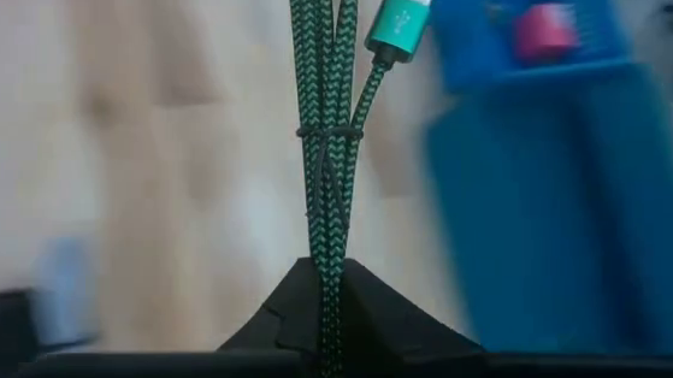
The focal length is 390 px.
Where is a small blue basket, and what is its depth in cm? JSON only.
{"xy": [476, 11], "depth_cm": 27.2}
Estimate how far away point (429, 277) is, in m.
0.287
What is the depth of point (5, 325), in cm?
18.3
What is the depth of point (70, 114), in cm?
22.0
